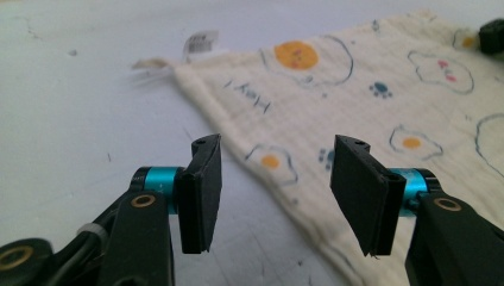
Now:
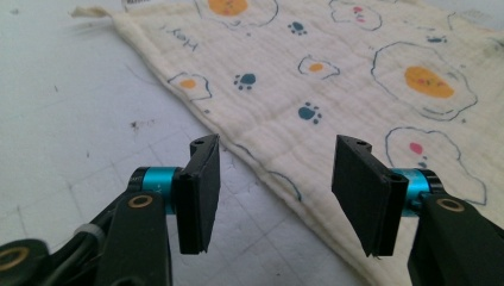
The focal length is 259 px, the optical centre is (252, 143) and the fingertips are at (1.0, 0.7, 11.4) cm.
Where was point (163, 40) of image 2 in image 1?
[231, 100]
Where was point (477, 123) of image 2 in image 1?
out of view
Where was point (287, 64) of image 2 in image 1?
[376, 137]
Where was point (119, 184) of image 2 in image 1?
out of view
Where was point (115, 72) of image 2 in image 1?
[174, 138]
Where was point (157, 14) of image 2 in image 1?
[221, 66]
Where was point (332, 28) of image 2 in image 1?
[421, 91]
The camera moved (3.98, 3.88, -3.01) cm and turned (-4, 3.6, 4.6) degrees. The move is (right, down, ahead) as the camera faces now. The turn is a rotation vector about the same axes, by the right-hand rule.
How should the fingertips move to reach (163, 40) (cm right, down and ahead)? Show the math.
Same point in image 1: (231, 100)
Lens distortion: small
Corrected for the turn = (231, 100) rotated by (4, -3.6, -4.6) degrees = (210, 83)
Shift in x = 210 - 163 = 47 px
Pixels from centre = 210 - 252 = -42 px
Depth = (focal length × move right - pixels from centre × move ahead) / shift = (259 × 3.98 - (-42) × (-3.01)) / 47 = (1030.82 - 126.42) / 47 = 904.4 / 47 = 19.2 cm
Right of the camera = (x - centre x) × depth / focal length = (163 - 252) × 19.2 / 259 = -6.6 cm
Down from the camera = (y - centre y) × depth / focal length = (40 - 143) × 19.2 / 259 = -7.6 cm
From the fingertips = (right, down, depth) - fingertips = (-6.6, -7.6, 19.2) - (1.0, 0.7, 11.4) = (-7.6, -8.3, 7.8) cm
Between the fingers? no
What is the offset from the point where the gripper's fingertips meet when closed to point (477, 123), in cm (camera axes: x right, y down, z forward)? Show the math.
Same point in image 1: out of view, so can't triangulate
Depth ≈ 17.4 cm
Right of the camera ≈ 15.3 cm
Down from the camera ≈ -1.3 cm
From the fingertips = (right, down, depth) - fingertips = (15.3, -1.3, 17.4) - (1.0, 0.7, 11.4) = (14.3, -2.0, 6.0) cm
Between the fingers? no
